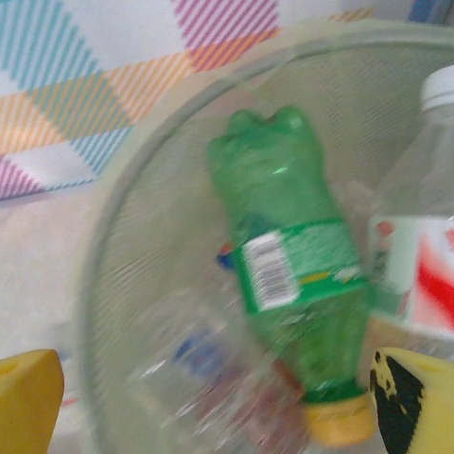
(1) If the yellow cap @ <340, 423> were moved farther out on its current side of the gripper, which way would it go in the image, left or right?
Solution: right
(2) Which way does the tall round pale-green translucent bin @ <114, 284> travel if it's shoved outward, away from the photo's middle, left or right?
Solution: left
